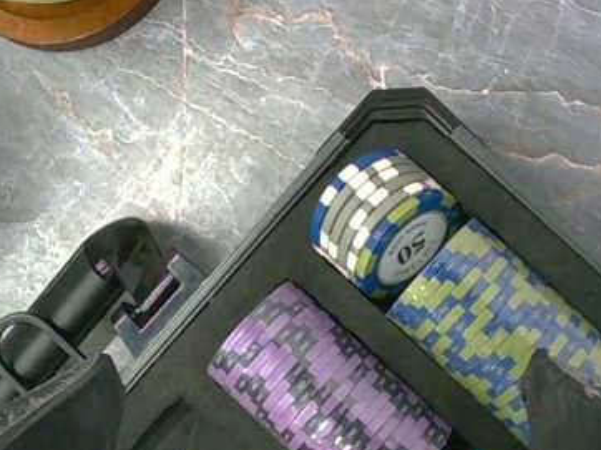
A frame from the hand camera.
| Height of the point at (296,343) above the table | 6.5 centimetres |
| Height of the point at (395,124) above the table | 5.1 centimetres |
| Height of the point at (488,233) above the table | 5.5 centimetres |
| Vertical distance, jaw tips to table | 12.4 centimetres |
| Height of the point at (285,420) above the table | 6.7 centimetres |
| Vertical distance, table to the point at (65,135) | 0.0 centimetres |
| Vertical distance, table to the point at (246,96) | 0.0 centimetres |
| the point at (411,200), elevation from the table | 6.2 centimetres |
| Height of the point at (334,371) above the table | 6.5 centimetres |
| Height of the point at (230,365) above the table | 6.6 centimetres |
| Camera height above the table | 27.0 centimetres |
